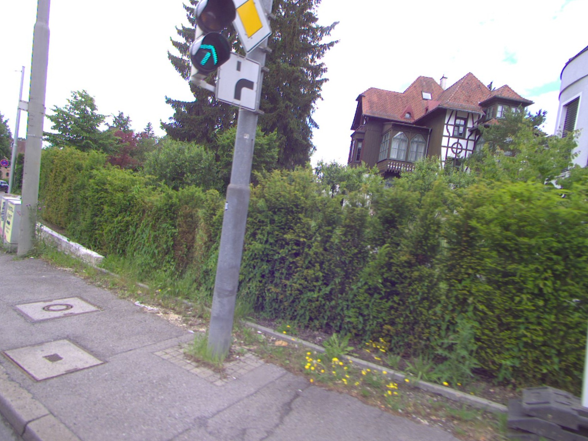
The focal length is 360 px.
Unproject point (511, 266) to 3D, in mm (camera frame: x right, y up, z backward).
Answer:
(2079, -429, -3470)

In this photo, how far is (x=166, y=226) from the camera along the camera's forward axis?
6.26 metres

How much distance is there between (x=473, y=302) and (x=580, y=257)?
95 centimetres

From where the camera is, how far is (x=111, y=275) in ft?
21.5

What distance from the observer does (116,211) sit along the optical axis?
7583mm

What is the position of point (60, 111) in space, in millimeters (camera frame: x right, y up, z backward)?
(-12472, 5605, -19416)

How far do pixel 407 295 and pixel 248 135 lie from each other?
229cm

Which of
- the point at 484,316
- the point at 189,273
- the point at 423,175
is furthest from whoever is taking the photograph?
the point at 423,175

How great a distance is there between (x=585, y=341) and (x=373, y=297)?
195 centimetres

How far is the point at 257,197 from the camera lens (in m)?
5.29

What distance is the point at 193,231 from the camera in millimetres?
6305

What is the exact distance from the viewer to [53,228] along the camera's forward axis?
10363mm

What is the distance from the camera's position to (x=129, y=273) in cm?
638

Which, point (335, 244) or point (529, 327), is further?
point (335, 244)

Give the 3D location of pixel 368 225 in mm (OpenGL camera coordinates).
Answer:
(928, -67, -4519)

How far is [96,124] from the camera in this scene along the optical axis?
20.3m

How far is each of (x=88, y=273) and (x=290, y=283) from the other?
4.13m

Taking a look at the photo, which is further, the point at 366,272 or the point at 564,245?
the point at 366,272

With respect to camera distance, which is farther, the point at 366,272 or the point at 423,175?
the point at 423,175

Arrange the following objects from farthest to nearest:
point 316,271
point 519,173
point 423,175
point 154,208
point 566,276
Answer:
1. point 423,175
2. point 519,173
3. point 154,208
4. point 316,271
5. point 566,276

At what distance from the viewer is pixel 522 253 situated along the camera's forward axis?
3448 mm

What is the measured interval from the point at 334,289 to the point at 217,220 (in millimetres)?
2205

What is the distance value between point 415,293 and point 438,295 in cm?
23
